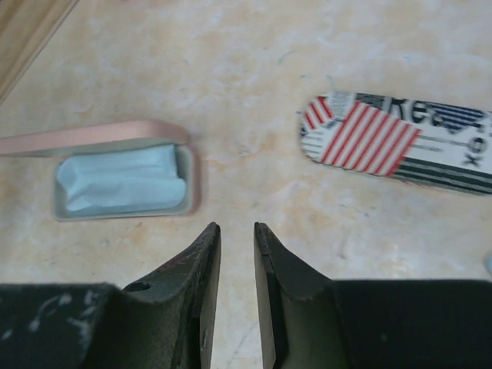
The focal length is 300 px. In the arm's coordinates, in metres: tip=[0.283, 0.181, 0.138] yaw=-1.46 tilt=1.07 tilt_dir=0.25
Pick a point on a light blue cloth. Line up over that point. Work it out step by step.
Light blue cloth: at (134, 180)
Where the gripper would land: (276, 234)
Error right in the picture ≈ -0.141 m
Error up in the picture ≈ 0.054 m
Picture right, in the arm's axes = (cos(yaw), sin(yaw)) = (cos(-1.46), sin(-1.46)) = (0.111, -0.994)
Picture up, in the arm's axes = (-sin(yaw), cos(yaw)) = (0.994, 0.111)
Move = error right × picture right + error up × picture up = -0.141 × (0.111, -0.994) + 0.054 × (0.994, 0.111) = (0.038, 0.146) m
New position = tip + move = (0.283, 0.181) + (0.038, 0.146) = (0.321, 0.327) m
Distance to move = √(0.038² + 0.146²) = 0.151 m
Lined up to begin with (within 0.02 m)? 0.151 ≥ 0.02, so no
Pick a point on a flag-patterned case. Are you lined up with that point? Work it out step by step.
Flag-patterned case: at (424, 142)
Where the gripper would land: (276, 234)
Error right in the picture ≈ 0.115 m
Error up in the picture ≈ 0.064 m
Picture right, in the arm's axes = (cos(yaw), sin(yaw)) = (cos(-1.46), sin(-1.46)) = (0.111, -0.994)
Picture up, in the arm's axes = (-sin(yaw), cos(yaw)) = (0.994, 0.111)
Move = error right × picture right + error up × picture up = 0.115 × (0.111, -0.994) + 0.064 × (0.994, 0.111) = (0.076, -0.107) m
New position = tip + move = (0.283, 0.181) + (0.076, -0.107) = (0.359, 0.074) m
Distance to move = √(0.076² + (-0.107)²) = 0.131 m
Lined up (within 0.02 m)? 0.131 ≥ 0.02, so no
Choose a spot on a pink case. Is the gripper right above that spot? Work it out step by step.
Pink case: at (120, 136)
Where the gripper would land: (276, 234)
Error right in the picture ≈ -0.103 m
Error up in the picture ≈ 0.070 m
Picture right, in the arm's axes = (cos(yaw), sin(yaw)) = (cos(-1.46), sin(-1.46)) = (0.111, -0.994)
Picture up, in the arm's axes = (-sin(yaw), cos(yaw)) = (0.994, 0.111)
Move = error right × picture right + error up × picture up = -0.103 × (0.111, -0.994) + 0.070 × (0.994, 0.111) = (0.058, 0.110) m
New position = tip + move = (0.283, 0.181) + (0.058, 0.110) = (0.341, 0.291) m
Distance to move = √(0.058² + 0.110²) = 0.124 m
Lined up (within 0.02 m)? 0.124 ≥ 0.02, so no
